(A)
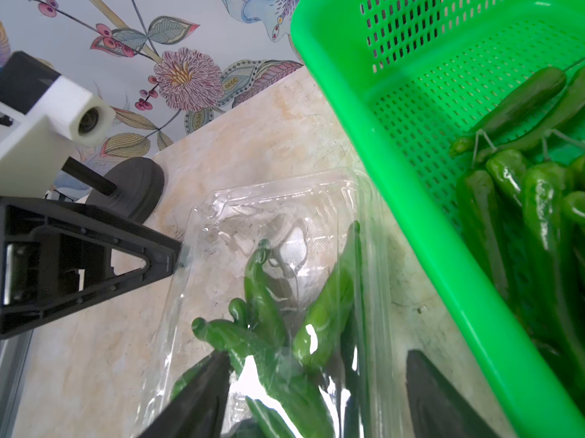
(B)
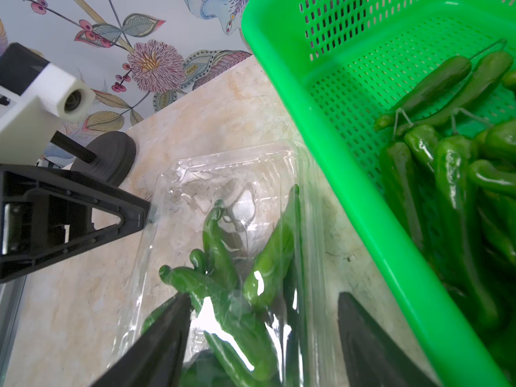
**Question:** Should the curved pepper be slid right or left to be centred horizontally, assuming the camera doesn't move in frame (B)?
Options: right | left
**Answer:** left

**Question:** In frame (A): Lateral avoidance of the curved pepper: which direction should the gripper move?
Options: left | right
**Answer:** left

